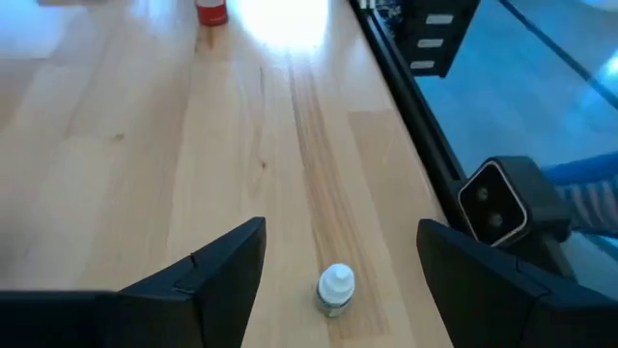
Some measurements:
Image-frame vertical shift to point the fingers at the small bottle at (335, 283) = down
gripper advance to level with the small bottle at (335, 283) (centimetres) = 2.6
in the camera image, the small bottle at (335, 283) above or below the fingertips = below
